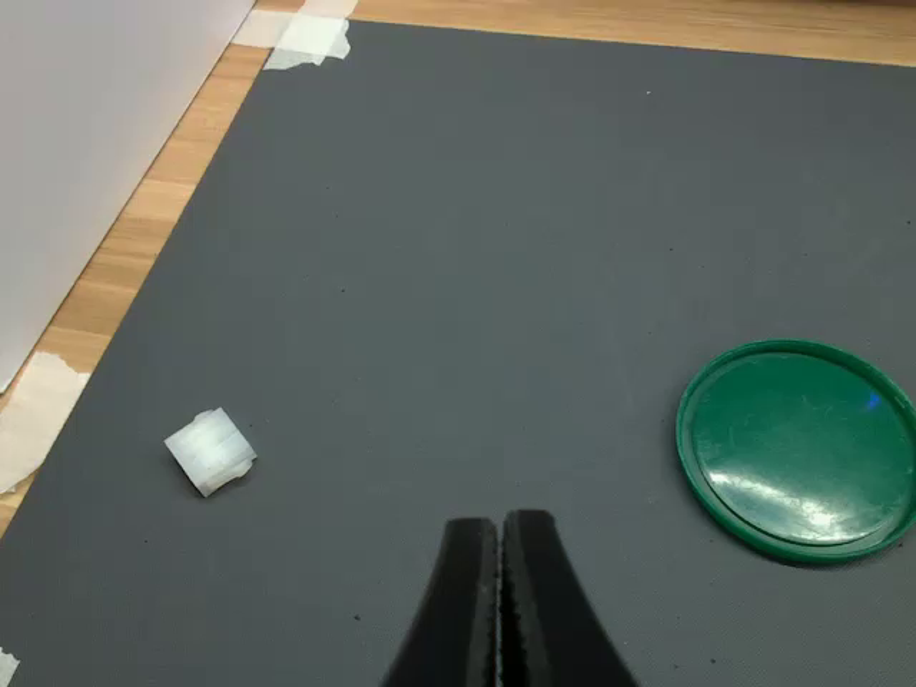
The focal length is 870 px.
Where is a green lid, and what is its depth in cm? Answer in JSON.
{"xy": [799, 447], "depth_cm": 31.5}
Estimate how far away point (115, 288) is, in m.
0.394
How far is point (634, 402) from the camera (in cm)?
33.5
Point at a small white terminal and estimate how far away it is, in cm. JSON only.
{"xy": [212, 450], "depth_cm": 33.0}
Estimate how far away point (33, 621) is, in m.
0.307
